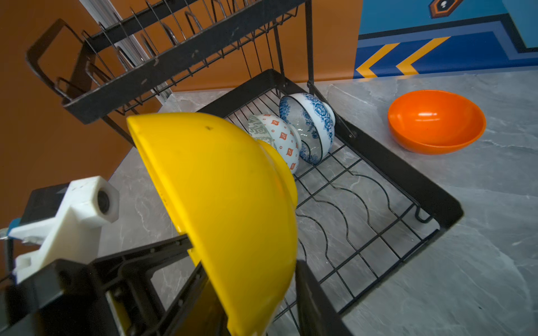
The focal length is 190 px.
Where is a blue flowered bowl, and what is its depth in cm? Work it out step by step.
Position in the image: (316, 130)
Opposite edges: (296, 93), (326, 153)
Apparent size = √((326 − 296)² + (153 − 93)²) = 67 px
Physical size ≈ 9.4 cm
Depth = focal length × physical size ÷ apparent size = 190 × 9.4 ÷ 67 = 26.7 cm
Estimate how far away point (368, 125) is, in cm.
36.7
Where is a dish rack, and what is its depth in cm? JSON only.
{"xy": [96, 92], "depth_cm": 14.1}
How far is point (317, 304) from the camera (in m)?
0.066
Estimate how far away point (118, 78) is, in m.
0.143
